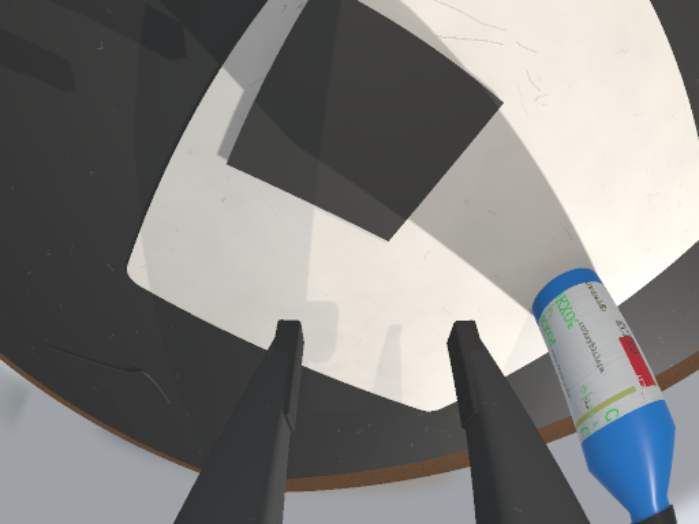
Find the left/right offset of the tile at (359, 116) relative to the tips of the gripper.
7 mm left
To grab the spot at (586, 235), do I steer left or right?
right
Should the end effector go left or right so it's aligned with the spot at (565, 131)?
right
How far ahead of the fingertips, along the gripper's axis, is the tile at (359, 116)?
79 mm
Where is the bottle at (609, 393) left-right relative to the gripper fingers, and how far?
143 mm right
how far do I still have to push forward to be even with the spot at (586, 235)
86 mm
In the left-right direction, how far is the spot at (268, 119) from the fingers?
50 mm left
